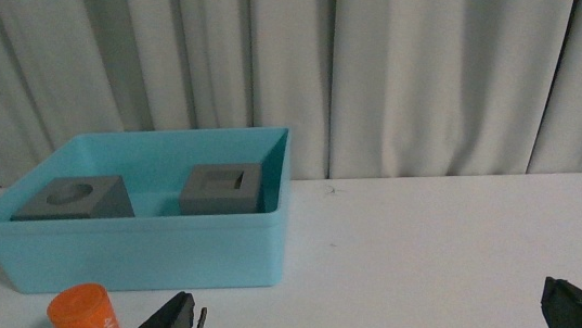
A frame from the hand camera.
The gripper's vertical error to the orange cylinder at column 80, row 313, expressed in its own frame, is 0.185 meters down.
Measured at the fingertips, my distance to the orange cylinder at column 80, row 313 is 0.325 meters.
